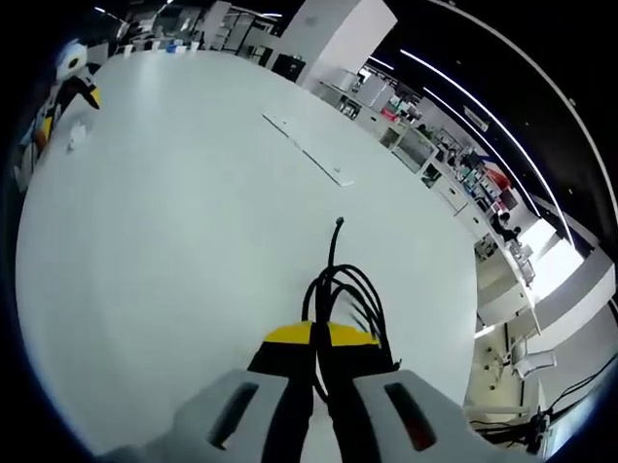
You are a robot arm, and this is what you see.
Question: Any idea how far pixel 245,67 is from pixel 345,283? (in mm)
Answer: 1326

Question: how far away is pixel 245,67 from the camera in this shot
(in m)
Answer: 0.899

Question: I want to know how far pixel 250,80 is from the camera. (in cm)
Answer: 69.9

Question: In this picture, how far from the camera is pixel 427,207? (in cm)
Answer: 60.2

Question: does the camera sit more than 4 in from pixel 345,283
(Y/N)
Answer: Y

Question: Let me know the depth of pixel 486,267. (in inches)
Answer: 75.9

